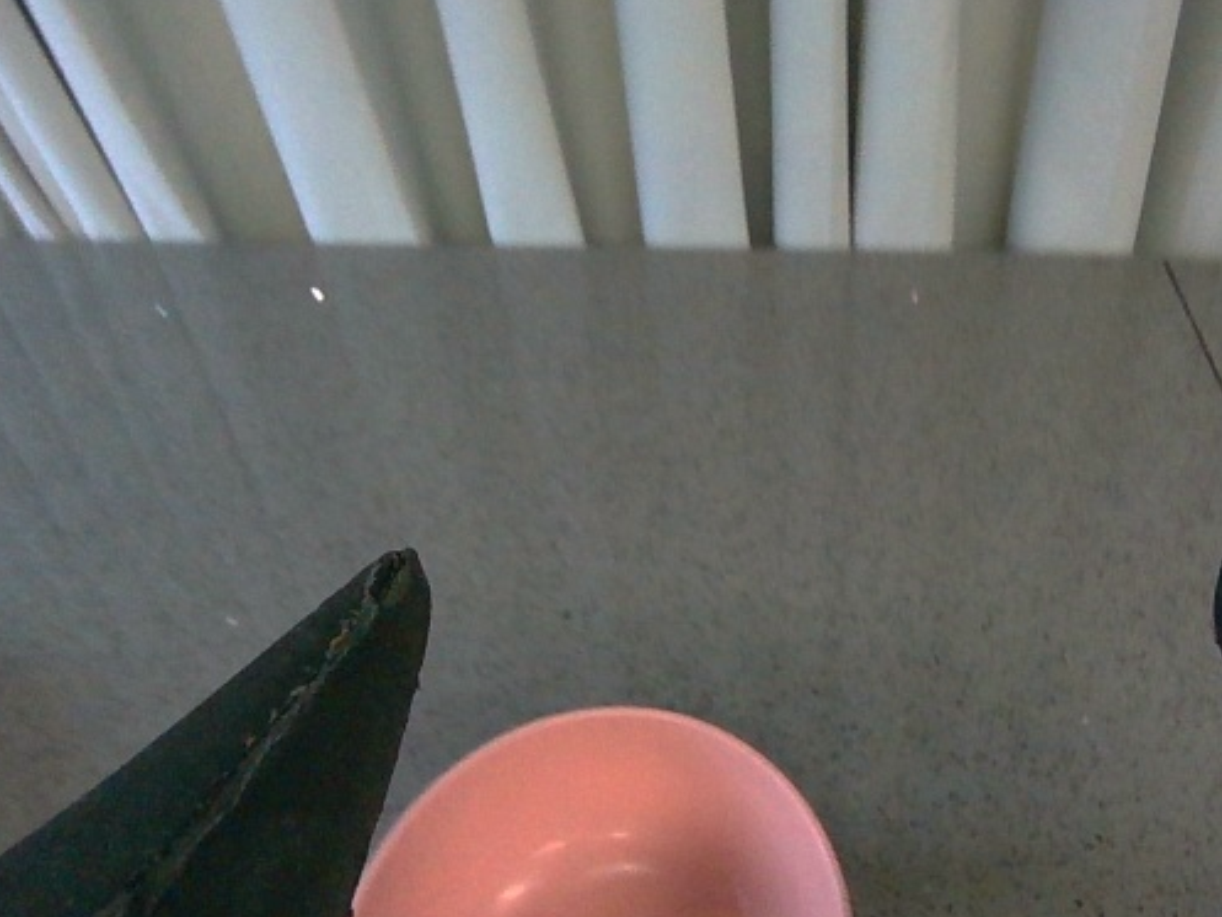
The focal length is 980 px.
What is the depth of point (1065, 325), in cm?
54.3
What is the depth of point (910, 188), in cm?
58.4
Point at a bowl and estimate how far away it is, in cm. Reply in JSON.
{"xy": [596, 817], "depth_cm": 31.7}
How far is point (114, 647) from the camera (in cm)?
40.0
